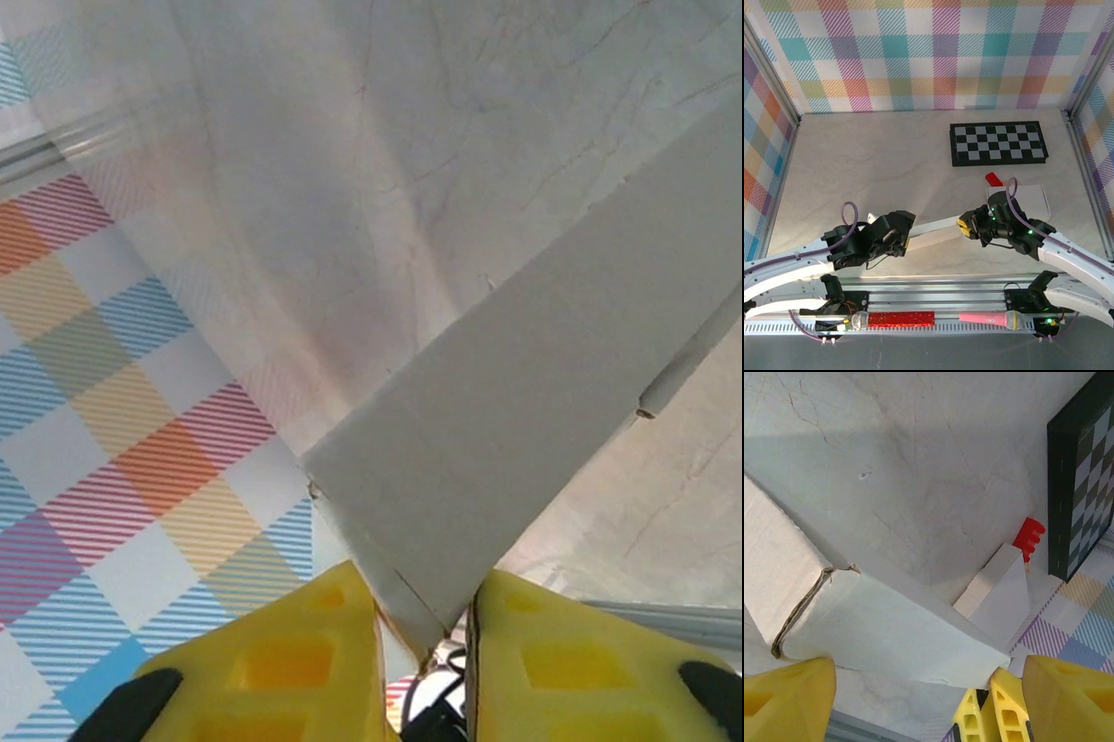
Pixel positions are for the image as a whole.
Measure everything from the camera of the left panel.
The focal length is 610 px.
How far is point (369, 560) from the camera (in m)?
0.080
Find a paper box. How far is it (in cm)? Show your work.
Position in the image: (565, 402)
Endpoints: (501, 285), (635, 413)
Span in the image = sqrt((635 - 501)**2 + (413 - 285)**2) = 185 px
True span ~ 2.9 cm
Distance from the camera = focal length * true span / span in the image = 610 * 2.9 / 185 = 9.6 cm
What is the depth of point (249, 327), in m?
0.546
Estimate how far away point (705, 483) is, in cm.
21.7
